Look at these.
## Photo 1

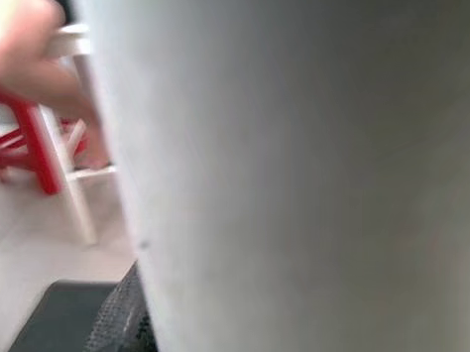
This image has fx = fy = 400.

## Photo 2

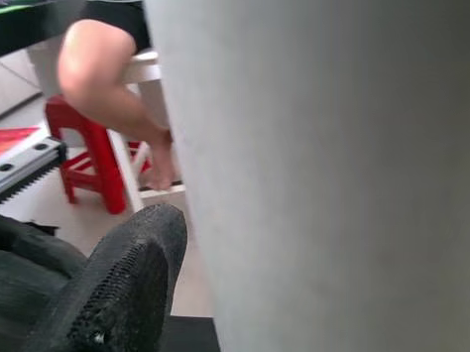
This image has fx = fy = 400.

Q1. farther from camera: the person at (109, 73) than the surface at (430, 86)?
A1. Yes.

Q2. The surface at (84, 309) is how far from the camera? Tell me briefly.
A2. Its depth is about 2.4 inches.

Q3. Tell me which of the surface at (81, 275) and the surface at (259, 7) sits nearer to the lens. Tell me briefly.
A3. That would be the surface at (259, 7).

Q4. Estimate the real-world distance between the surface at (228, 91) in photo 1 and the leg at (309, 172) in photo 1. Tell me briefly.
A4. Roughly 0.5 inches in a straight line.

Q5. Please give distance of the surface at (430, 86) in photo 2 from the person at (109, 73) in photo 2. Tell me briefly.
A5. 38.8 inches or so.

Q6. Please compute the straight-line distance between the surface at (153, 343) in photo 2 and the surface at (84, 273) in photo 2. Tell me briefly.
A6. roughly 0.7 inches

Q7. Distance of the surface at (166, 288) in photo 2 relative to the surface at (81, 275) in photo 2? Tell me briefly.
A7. roughly 0.6 inches

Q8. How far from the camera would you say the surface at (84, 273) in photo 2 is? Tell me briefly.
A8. About 2.8 inches.

